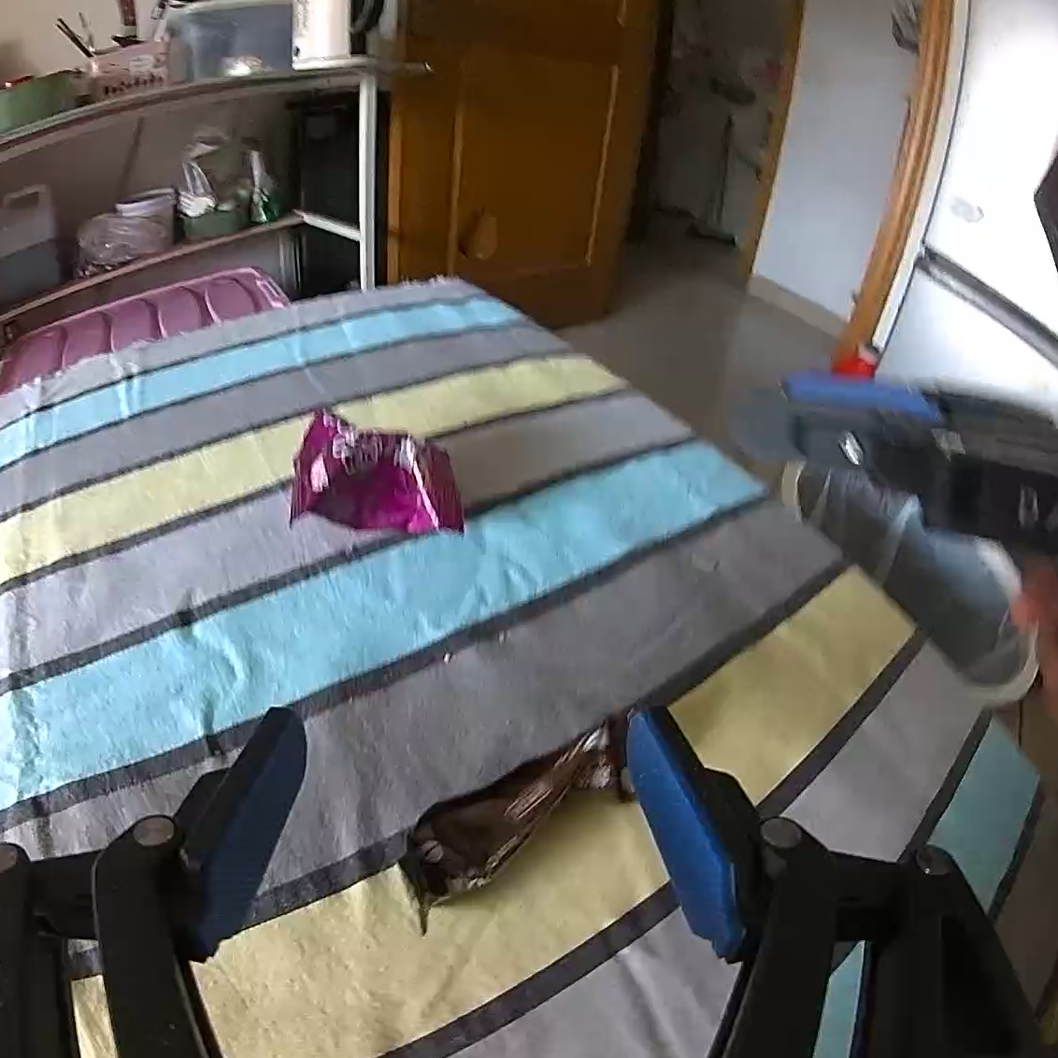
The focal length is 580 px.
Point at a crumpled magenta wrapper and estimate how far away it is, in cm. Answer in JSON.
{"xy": [378, 484], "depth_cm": 19.6}
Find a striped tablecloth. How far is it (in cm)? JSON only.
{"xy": [51, 634], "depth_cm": 17.0}
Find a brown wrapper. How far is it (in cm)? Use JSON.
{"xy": [509, 821], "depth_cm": 13.6}
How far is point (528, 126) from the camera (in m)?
1.02
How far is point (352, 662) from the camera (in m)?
0.18
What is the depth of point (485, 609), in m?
0.19
